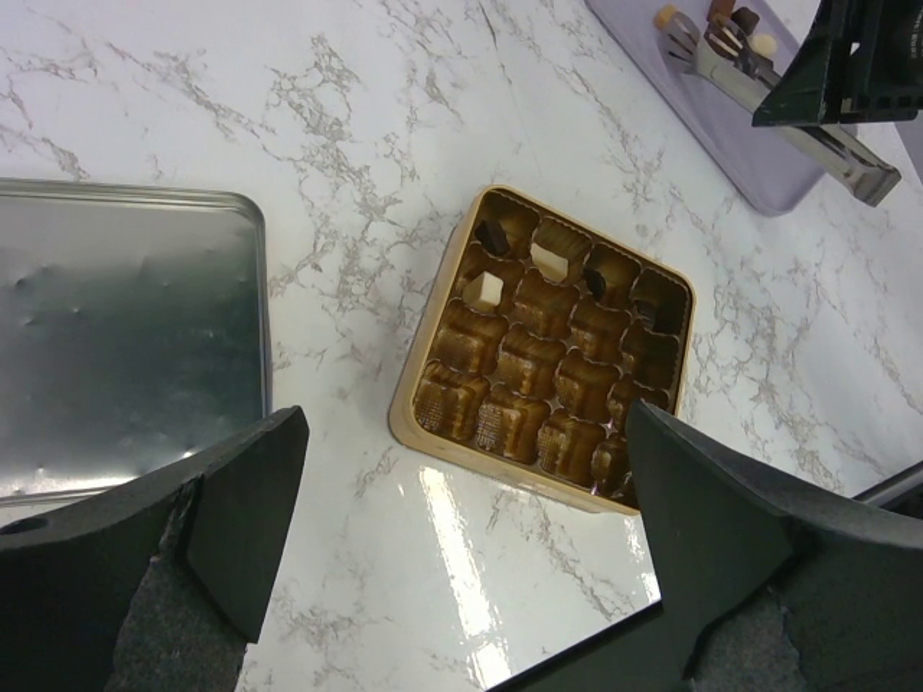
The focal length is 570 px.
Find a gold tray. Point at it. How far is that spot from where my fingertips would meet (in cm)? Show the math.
Where the fingertips would meet: pixel (462, 419), depth ≈ 14.9 cm
Gold tray: pixel (517, 392), depth ≈ 38.7 cm
Forward = object depth − fingertip depth = 38.7 − 14.9 = 23.8 cm
Right of the fingertips ≈ 3.4 cm
Down from the fingertips ≈ 1.2 cm
Distance = √(forward² + right² + down²) = √(23.8² + 3.4² + 1.2²) = 24.1 cm
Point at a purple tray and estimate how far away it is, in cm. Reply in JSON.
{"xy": [767, 169], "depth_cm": 56.7}
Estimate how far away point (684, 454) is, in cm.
10.8
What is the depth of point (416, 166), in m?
0.43
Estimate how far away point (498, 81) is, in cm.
48.0
